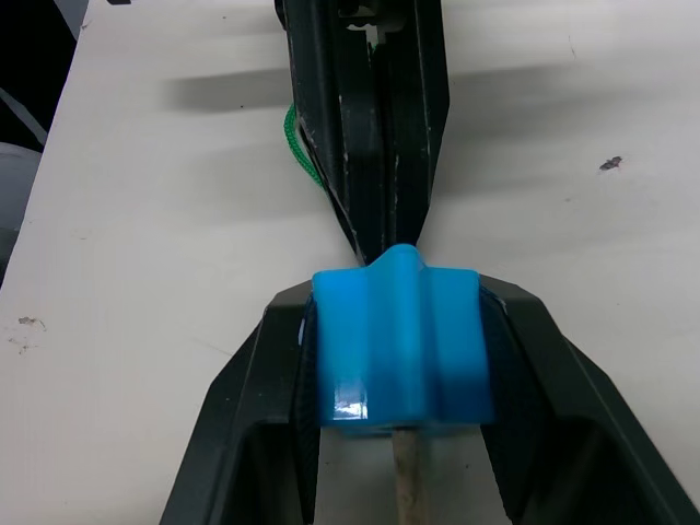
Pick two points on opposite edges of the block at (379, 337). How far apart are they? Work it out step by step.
Physical span: about 3.0 cm
Opposite edges: (319, 341), (484, 332)
Span in the image = sqrt((484 - 319)^2 + (341 - 332)^2) = 165 px
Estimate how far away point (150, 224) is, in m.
0.115
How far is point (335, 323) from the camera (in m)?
0.078
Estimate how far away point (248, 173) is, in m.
0.120
